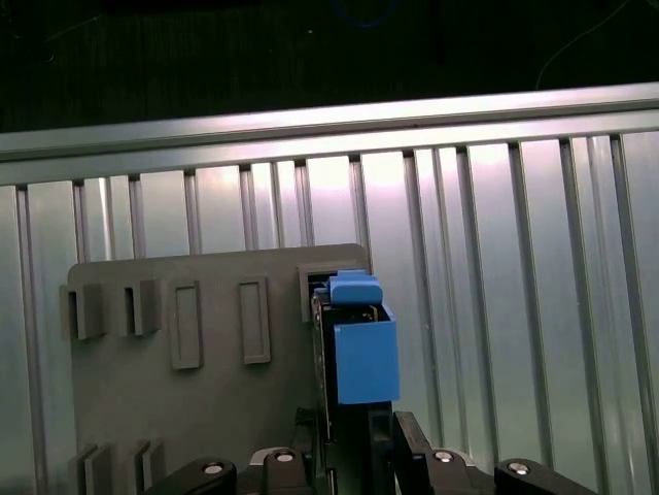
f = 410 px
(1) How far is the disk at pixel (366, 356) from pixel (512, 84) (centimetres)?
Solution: Roughly 124.1 centimetres.
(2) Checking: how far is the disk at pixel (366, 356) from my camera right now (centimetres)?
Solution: Roughly 13.0 centimetres.
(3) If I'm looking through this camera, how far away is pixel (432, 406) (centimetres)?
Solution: Roughly 29.4 centimetres.
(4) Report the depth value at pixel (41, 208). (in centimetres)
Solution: Roughly 28.3 centimetres.
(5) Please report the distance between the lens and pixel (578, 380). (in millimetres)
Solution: Roughly 298 millimetres.
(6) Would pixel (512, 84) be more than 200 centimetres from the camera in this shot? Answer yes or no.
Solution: No.
